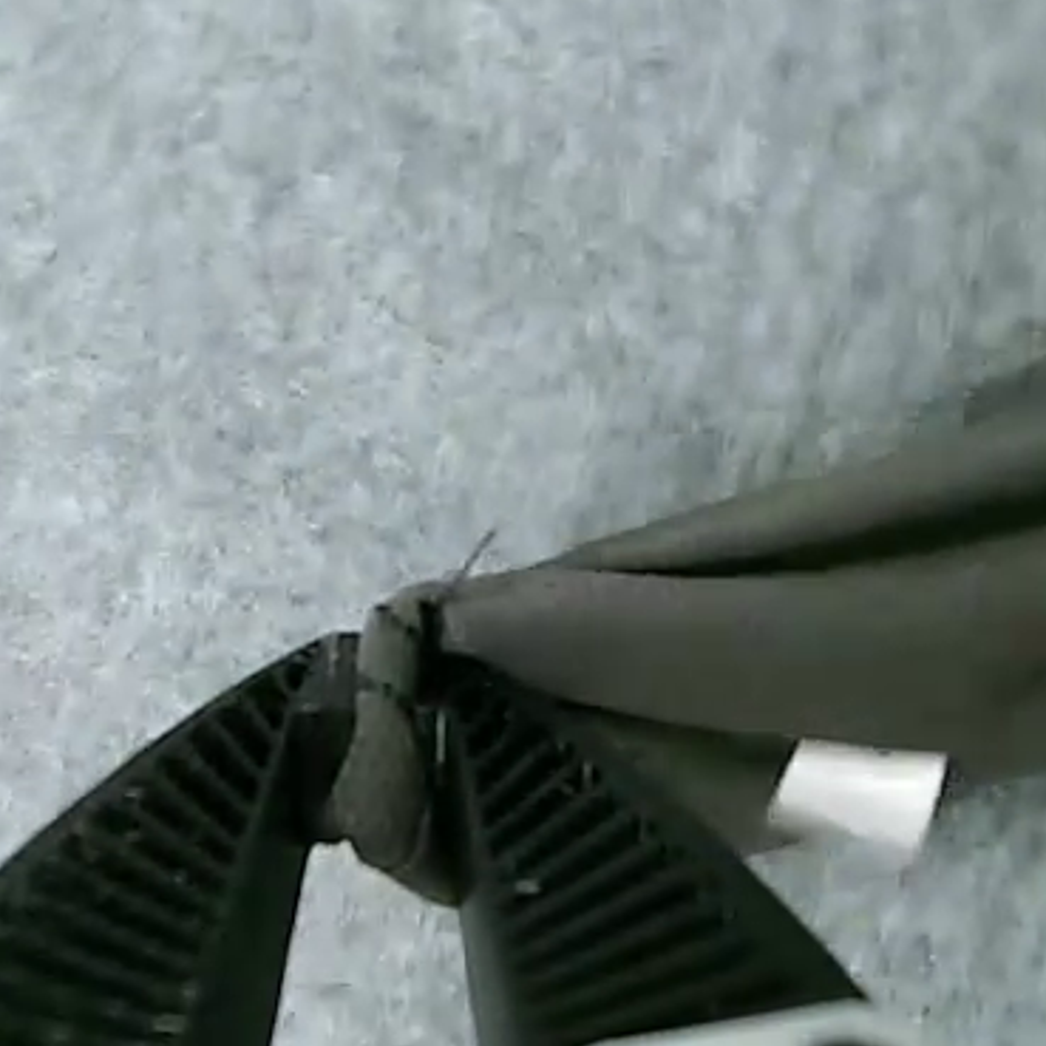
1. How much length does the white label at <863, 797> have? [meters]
about 0.018 m
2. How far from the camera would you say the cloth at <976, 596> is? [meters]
about 0.139 m
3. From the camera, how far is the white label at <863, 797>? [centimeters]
about 14.8 cm
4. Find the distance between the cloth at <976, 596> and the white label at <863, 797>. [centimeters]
about 2.7 cm
